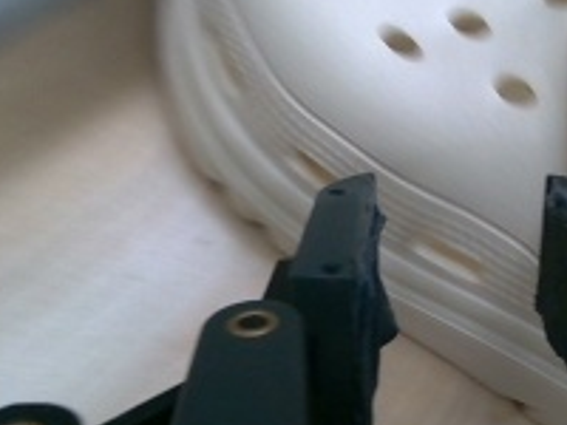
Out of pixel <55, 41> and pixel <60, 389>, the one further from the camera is pixel <55, 41>.
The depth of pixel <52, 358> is 15.4 cm.
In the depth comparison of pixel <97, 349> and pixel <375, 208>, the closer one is pixel <375, 208>.
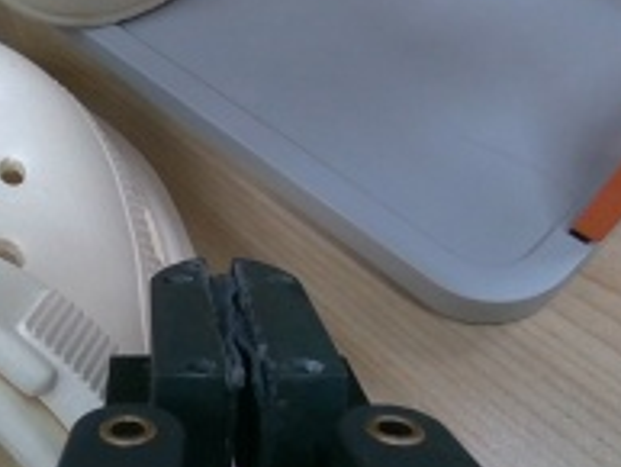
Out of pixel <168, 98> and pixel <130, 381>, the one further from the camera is pixel <168, 98>.
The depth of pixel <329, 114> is 20.5 cm.
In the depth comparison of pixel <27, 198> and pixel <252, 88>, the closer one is pixel <27, 198>.
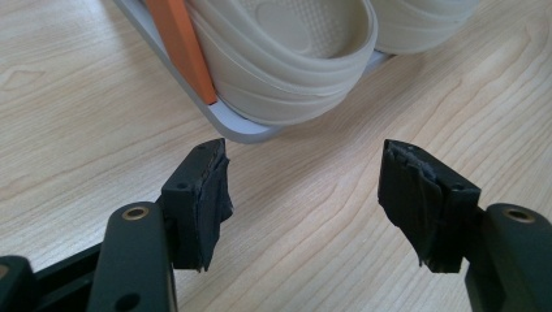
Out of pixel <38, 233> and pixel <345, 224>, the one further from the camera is pixel <345, 224>.
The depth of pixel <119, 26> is 18.2 cm.
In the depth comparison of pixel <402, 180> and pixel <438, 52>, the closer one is pixel <402, 180>.
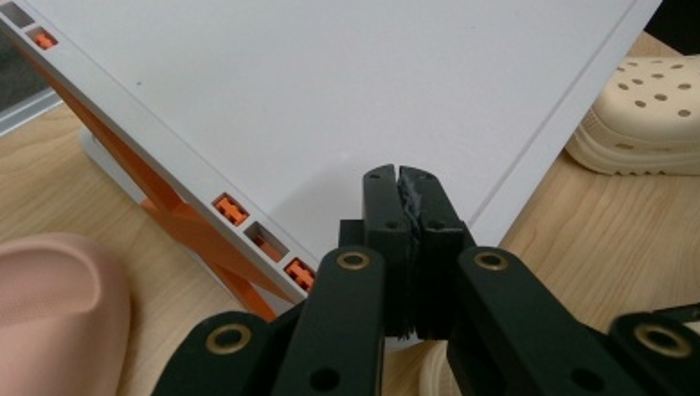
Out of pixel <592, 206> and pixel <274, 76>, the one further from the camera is pixel <592, 206>.
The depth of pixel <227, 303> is 25.8 cm.
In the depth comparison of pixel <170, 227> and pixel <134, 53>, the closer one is pixel <134, 53>.
